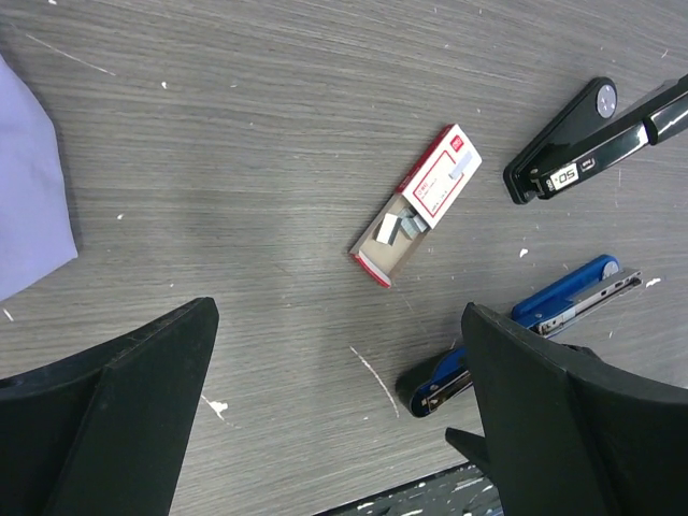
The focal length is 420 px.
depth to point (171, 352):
11cm.
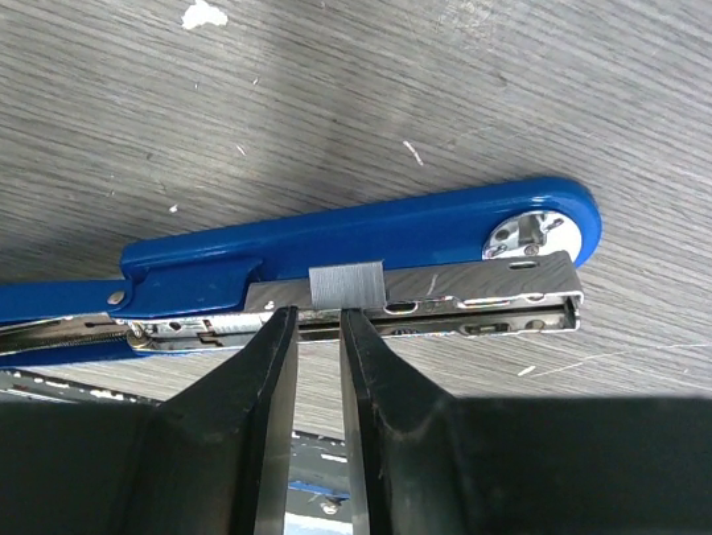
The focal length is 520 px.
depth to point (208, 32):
12cm.
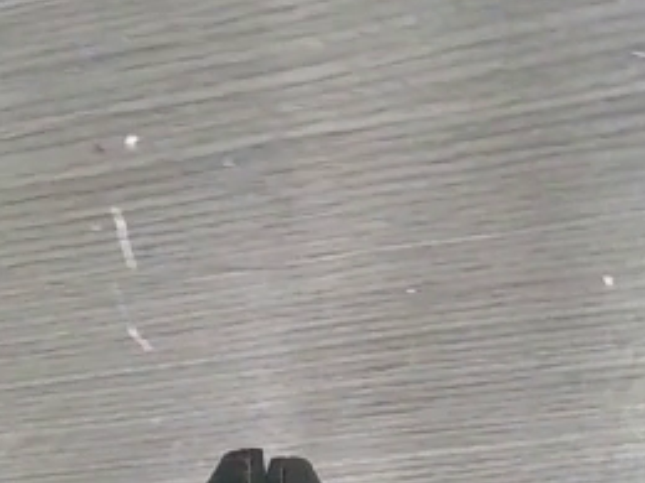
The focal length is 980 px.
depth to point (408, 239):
25cm.
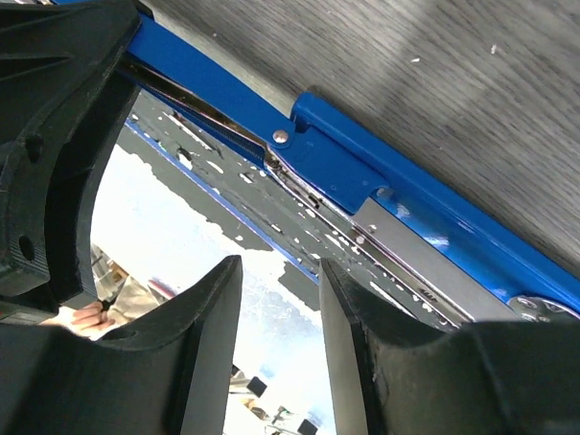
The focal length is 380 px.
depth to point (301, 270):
27cm.
